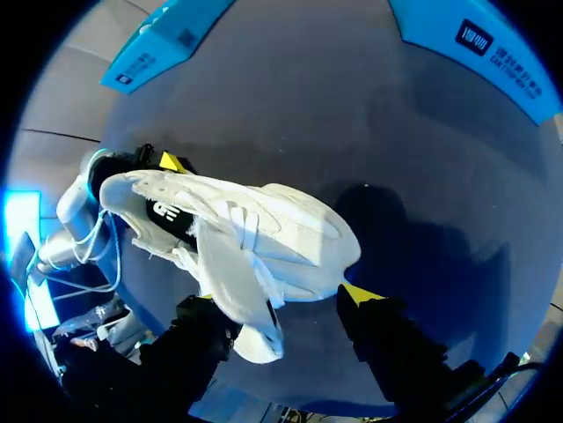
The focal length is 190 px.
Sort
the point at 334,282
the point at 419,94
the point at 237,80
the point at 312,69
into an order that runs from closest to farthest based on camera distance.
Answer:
the point at 334,282 → the point at 419,94 → the point at 312,69 → the point at 237,80

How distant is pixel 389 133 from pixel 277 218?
0.149 metres

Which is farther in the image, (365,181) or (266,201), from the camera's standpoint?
(365,181)

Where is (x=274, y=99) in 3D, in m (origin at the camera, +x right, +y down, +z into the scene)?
(-0.025, -0.145, 0.195)

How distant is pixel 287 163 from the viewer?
194 mm

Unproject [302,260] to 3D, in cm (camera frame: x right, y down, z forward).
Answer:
(0.5, 2.9, 12.3)

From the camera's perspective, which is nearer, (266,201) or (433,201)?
(266,201)

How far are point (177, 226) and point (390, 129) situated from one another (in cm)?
26.7

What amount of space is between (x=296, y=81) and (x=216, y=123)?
12.1cm

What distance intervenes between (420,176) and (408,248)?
0.077 m

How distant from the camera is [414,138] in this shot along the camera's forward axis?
157mm

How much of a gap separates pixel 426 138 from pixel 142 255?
493 mm

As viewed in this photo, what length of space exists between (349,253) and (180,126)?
12.05 inches

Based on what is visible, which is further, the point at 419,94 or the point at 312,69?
the point at 312,69

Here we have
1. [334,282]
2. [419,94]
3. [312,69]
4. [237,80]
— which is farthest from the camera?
[237,80]

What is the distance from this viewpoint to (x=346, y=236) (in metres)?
0.131

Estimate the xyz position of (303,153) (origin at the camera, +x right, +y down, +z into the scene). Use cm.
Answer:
(0.9, -6.7, 18.9)

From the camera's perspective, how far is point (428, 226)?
158mm

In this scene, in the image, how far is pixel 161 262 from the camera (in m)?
0.253

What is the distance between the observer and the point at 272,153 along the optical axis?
0.198 m

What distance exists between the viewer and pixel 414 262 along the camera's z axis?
0.535 feet

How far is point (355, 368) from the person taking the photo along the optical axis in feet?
0.589

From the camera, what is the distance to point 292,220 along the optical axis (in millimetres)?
127
